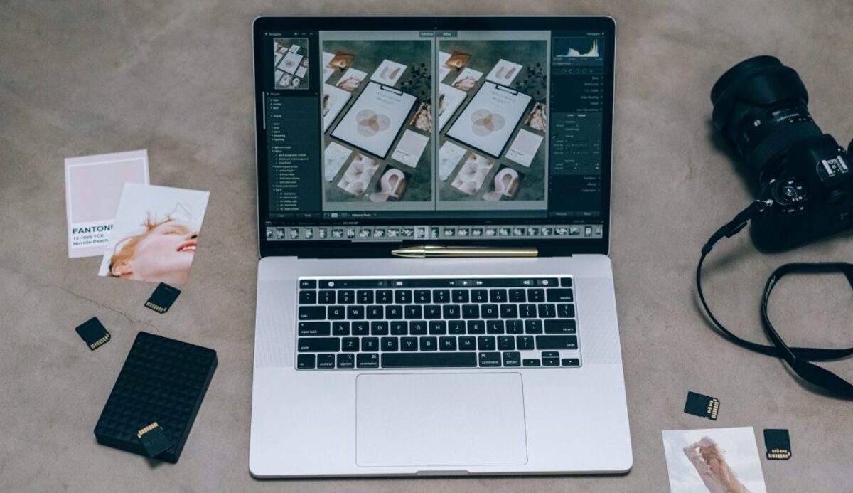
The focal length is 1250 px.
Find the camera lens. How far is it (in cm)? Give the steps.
Position in the image: (762, 110)
Endpoints: (746, 60), (773, 172)
Apparent size = √((773 - 746)² + (172 - 60)²) = 115 px
Physical size ≈ 11.6 cm
Distance from the camera = focal length · physical size / apparent size = 1250 · 11.6 / 115 = 126.1 cm
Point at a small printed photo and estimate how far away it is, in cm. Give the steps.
Position in the image: (154, 234)
Endpoints: (120, 278), (188, 190)
Apparent size = √((188 - 120)² + (278 - 190)²) = 111 px
Physical size ≈ 11.3 cm
Distance from the camera = focal length · physical size / apparent size = 1250 · 11.3 / 111 = 127.3 cm
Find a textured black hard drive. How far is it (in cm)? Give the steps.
Position in the image: (156, 395)
Endpoints: (116, 448), (192, 346)
Apparent size = √((192 - 116)² + (448 - 346)²) = 127 px
Physical size ≈ 11.9 cm
Distance from the camera = focal length · physical size / apparent size = 1250 · 11.9 / 127 = 117.1 cm
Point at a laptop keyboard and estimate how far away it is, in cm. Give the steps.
Position in the image: (436, 324)
Endpoints: (298, 324), (575, 321)
Apparent size = √((575 - 298)² + (324 - 321)²) = 277 px
Physical size ≈ 26.3 cm
Distance from the camera = focal length · physical size / apparent size = 1250 · 26.3 / 277 = 118.7 cm
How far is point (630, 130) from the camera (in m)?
1.32
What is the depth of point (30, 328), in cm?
122.3
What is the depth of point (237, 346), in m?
1.21
